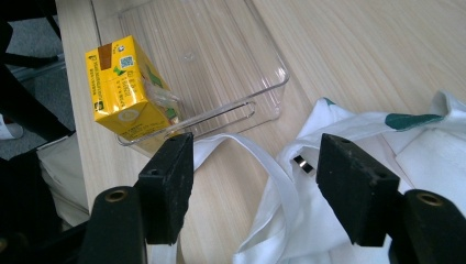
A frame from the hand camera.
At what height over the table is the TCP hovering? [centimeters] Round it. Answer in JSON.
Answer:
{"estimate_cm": 15}
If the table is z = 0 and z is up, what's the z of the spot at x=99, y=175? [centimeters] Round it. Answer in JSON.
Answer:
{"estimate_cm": 0}
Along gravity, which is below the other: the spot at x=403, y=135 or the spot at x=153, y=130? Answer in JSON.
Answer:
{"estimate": "spot at x=403, y=135"}
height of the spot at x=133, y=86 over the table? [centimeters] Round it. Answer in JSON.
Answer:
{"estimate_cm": 12}
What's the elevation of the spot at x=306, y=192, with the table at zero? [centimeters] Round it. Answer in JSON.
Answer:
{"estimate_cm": 2}
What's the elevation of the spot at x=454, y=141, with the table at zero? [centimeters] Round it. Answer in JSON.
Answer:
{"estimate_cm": 5}
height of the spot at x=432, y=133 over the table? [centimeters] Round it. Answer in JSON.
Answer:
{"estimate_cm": 5}
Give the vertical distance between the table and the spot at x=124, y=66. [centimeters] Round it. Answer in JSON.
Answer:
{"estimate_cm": 12}
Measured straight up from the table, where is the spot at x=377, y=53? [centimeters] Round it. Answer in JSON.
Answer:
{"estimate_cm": 0}
